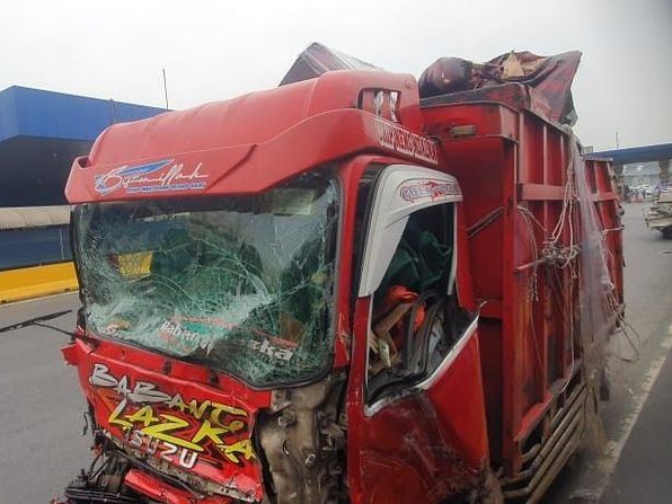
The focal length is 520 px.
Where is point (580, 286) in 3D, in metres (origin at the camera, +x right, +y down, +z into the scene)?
(1.70, 0.25, 4.47)

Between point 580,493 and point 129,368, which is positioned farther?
point 580,493

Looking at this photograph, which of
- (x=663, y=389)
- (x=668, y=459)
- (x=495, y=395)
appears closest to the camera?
(x=495, y=395)

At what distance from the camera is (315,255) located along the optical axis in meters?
2.05

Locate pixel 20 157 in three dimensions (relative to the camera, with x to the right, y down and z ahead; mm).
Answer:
(-9130, -2763, 13239)

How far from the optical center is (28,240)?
1247 cm

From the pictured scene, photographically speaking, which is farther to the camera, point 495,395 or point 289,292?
point 495,395

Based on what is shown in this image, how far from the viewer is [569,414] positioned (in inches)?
162

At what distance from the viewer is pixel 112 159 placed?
8.39 feet

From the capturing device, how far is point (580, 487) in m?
4.03

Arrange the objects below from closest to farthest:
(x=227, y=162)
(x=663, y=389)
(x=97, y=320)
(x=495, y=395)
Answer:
1. (x=227, y=162)
2. (x=97, y=320)
3. (x=495, y=395)
4. (x=663, y=389)

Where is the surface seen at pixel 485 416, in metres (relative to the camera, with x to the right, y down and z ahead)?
(0.67, 0.80, 2.84)

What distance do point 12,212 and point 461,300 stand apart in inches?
401

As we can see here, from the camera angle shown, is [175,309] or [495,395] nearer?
[175,309]

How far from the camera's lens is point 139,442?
2.14m

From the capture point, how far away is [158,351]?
2183mm

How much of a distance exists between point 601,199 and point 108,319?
5082mm

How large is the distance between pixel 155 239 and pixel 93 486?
48.0 inches

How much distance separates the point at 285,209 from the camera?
2.11m

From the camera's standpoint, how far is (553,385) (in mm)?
3985

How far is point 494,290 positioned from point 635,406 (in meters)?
3.11

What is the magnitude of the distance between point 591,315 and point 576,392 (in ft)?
1.99

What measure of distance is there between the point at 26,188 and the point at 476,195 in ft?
60.4
